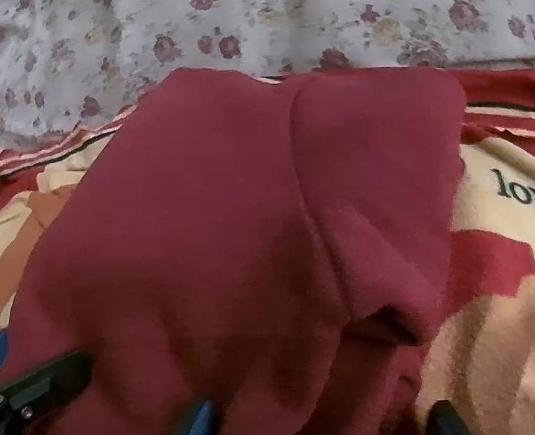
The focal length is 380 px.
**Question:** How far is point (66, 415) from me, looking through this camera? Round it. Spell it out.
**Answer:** Five inches.

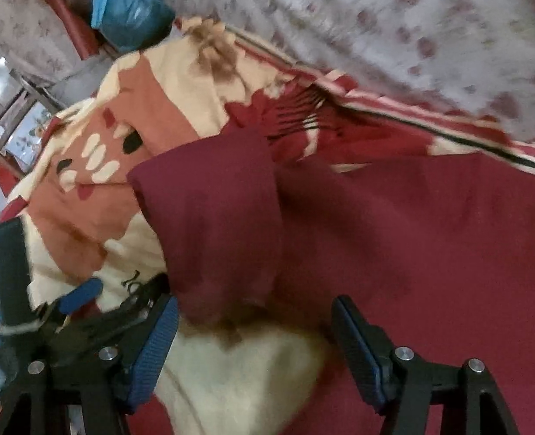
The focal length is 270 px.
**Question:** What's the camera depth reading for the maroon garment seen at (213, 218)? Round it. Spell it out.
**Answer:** Six inches.

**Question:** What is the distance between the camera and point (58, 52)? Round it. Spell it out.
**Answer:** Twenty-nine inches.

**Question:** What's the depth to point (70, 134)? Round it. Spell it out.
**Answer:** Thirteen inches.

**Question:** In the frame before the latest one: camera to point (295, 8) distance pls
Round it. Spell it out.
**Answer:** Eleven inches.

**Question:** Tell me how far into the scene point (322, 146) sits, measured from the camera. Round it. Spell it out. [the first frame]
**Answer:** Six inches.

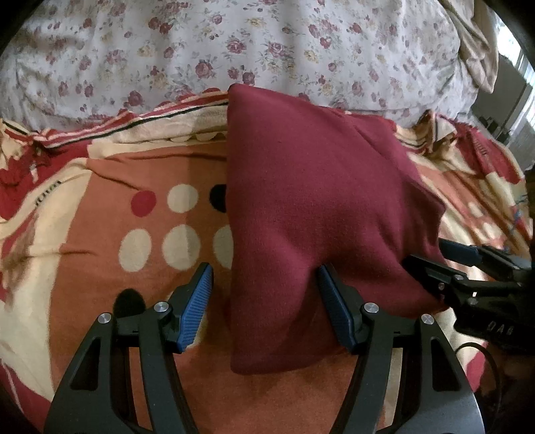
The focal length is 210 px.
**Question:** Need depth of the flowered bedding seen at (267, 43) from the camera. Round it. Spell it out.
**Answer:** Nine inches.

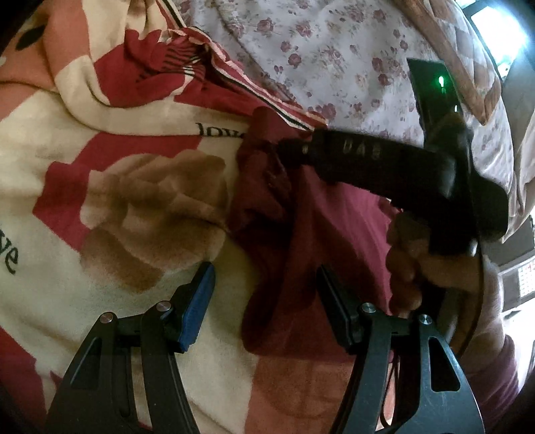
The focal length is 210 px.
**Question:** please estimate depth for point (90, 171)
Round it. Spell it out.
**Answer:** Four inches.

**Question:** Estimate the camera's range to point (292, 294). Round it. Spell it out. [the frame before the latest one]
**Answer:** Four inches.

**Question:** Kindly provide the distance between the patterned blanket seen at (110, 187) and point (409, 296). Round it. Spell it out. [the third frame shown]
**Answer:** Eleven inches.

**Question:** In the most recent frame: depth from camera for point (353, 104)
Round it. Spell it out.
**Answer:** Ten inches.

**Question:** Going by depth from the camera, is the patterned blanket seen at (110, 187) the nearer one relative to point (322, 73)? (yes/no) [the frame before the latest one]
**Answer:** Yes.

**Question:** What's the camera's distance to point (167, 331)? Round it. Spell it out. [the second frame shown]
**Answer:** Four inches.

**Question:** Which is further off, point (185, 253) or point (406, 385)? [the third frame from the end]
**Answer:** Point (185, 253).

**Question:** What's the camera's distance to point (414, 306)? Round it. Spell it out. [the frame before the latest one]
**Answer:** Four inches.

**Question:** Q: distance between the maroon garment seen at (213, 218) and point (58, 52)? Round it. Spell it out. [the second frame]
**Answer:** Fifty inches.

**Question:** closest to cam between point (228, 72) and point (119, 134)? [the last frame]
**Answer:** Point (119, 134).

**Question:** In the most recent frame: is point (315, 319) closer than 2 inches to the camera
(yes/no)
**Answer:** No.

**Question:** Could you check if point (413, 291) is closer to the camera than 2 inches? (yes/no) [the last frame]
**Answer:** No.

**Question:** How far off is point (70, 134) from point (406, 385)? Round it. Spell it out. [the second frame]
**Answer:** Eighteen inches.

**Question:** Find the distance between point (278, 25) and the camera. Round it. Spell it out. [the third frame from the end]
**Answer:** Eleven inches.

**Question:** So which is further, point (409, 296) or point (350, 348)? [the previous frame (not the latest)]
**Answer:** Point (409, 296).

